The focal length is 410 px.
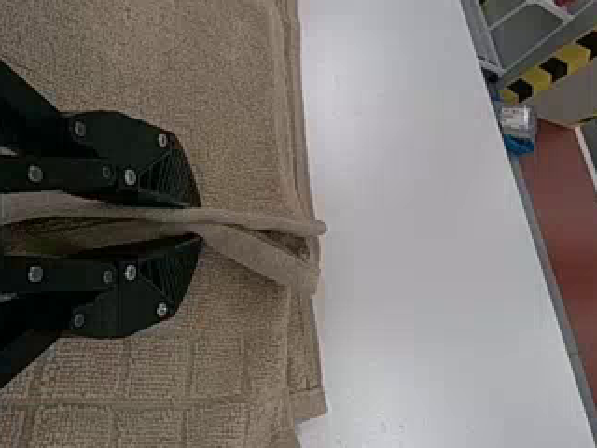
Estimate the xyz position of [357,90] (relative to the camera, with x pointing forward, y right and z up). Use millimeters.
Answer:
(340, 50, 113)

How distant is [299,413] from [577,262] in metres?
2.40

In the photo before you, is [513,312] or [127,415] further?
[513,312]

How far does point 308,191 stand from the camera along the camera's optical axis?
271 mm

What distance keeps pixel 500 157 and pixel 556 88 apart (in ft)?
6.91

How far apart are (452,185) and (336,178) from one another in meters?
0.13

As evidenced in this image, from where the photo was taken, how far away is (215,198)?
0.779 ft

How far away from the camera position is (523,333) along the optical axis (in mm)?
339

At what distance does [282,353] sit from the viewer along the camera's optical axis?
222mm

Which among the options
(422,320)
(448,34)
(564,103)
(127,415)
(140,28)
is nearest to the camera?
(127,415)

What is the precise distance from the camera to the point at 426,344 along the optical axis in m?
0.29

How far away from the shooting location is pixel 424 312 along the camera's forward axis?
0.30 meters

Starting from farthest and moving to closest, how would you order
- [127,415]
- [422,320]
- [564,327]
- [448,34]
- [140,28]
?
1. [564,327]
2. [448,34]
3. [422,320]
4. [140,28]
5. [127,415]

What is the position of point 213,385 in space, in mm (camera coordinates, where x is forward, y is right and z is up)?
(203, -41, -79)

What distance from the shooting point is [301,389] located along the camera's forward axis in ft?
0.75

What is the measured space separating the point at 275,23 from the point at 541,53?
7.158 feet

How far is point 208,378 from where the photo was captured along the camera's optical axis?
0.667ft

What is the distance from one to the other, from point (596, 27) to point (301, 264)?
221.5 centimetres

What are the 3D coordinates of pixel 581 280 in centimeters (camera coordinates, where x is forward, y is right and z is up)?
(202.5, 151.4, -30.7)

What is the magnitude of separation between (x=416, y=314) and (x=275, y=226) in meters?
0.14

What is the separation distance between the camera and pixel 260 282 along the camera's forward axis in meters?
0.23

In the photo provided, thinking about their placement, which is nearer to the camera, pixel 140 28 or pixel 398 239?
pixel 140 28
